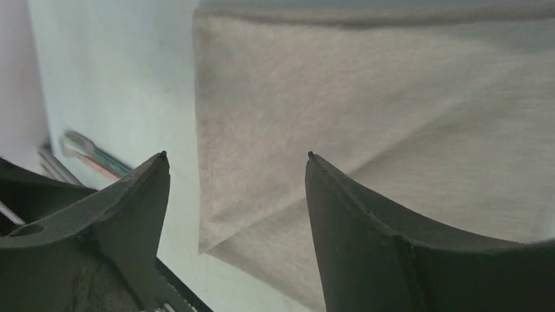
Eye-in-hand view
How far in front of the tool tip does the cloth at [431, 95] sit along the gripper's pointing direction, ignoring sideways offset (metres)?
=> approx. 0.048 m
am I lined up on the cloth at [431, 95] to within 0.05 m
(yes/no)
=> no
